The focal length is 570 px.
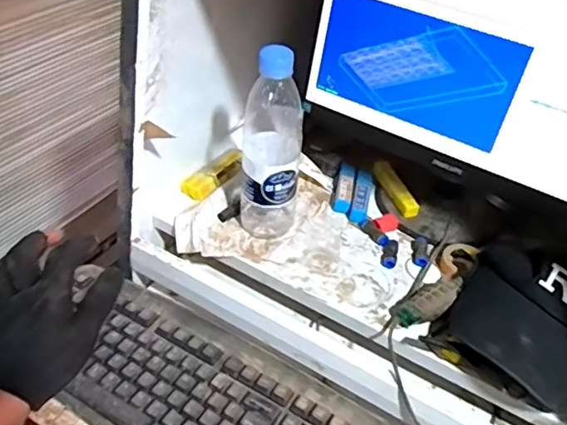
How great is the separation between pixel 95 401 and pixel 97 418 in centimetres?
1.6

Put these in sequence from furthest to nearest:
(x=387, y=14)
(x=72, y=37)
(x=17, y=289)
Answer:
(x=72, y=37) → (x=387, y=14) → (x=17, y=289)

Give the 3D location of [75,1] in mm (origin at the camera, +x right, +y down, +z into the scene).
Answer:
(-622, -631, 1694)

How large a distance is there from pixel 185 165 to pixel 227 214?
0.086 m

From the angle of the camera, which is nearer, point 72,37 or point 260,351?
point 260,351

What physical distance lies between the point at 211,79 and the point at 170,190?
0.475 ft

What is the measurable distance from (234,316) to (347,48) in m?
0.354

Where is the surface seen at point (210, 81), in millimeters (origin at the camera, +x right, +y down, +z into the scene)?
(-89, -161, 694)

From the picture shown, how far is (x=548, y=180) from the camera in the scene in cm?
63.0

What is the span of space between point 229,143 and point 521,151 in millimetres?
366

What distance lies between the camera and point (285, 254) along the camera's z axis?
0.653 metres

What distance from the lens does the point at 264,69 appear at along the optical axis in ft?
1.786

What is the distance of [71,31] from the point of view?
5.604 ft

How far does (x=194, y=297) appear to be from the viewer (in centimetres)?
59.0

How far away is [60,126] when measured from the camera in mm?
1783

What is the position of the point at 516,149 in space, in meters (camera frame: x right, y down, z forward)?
(0.261, -0.071, 0.636)

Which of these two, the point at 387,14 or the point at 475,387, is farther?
the point at 387,14

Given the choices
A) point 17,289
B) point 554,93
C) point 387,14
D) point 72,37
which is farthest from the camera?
point 72,37

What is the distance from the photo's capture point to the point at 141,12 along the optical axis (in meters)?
0.505

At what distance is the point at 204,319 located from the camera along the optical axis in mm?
641

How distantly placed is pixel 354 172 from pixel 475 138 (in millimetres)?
169

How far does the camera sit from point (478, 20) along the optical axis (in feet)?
1.962

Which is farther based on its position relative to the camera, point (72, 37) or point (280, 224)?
point (72, 37)
